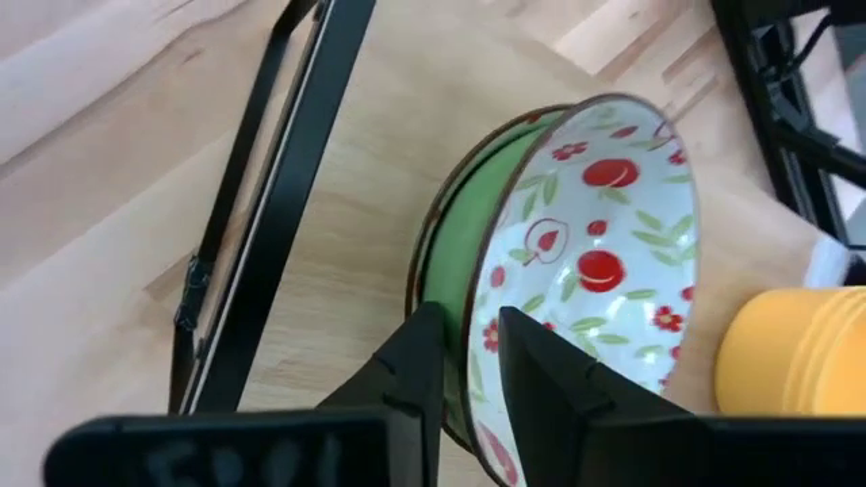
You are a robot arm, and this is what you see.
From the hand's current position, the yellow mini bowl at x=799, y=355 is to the right.
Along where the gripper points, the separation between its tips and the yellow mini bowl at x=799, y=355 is 100 mm.
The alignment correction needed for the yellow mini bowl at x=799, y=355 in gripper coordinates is 181 mm to the right and 76 mm down.
